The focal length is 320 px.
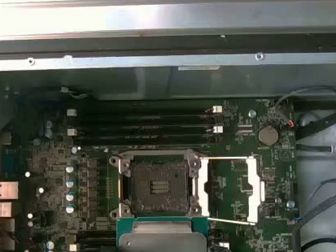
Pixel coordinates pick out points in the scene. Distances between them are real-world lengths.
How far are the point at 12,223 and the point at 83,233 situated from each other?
0.231ft

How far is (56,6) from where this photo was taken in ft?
1.206

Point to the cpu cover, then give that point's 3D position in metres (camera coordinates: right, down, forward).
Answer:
(233, 189), at (0.068, 0.066, 0.338)

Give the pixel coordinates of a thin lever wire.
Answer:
(230,221)

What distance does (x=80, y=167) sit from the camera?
1.084 feet

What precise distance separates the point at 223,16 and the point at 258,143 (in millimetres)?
151

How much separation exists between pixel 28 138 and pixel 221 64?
0.228 meters

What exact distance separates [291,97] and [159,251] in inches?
10.00

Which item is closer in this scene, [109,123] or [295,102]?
[109,123]

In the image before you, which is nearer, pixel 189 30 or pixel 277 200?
pixel 277 200

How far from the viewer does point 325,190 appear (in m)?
0.357

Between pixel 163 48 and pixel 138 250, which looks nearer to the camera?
pixel 138 250

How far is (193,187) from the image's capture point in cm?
32.9

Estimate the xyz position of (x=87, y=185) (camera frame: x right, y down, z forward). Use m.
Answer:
(-0.084, 0.062, 0.328)

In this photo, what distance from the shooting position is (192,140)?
0.339 m

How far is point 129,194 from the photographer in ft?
1.077

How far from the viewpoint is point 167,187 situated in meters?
0.331

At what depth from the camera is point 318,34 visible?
20.2 cm

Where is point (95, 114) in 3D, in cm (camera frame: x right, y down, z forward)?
(-7.7, -1.2, 33.7)
